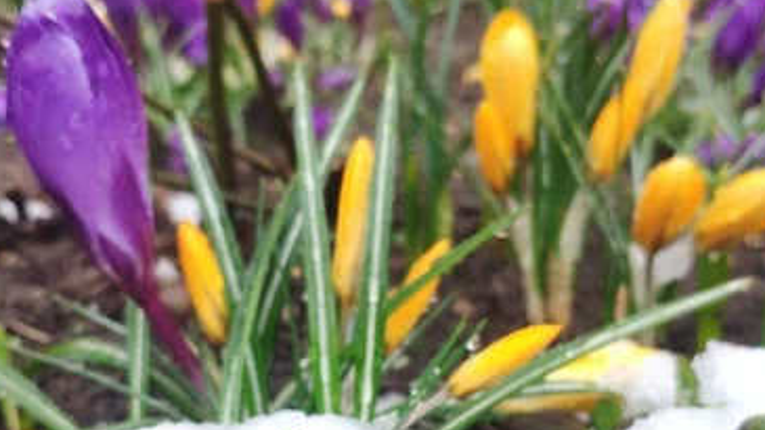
From the viewpoint of this photo, the crocus bud near (x=91, y=143) is 24.5 cm away.
The narrow grass blade near (x=376, y=250) measures 0.4 cm across.
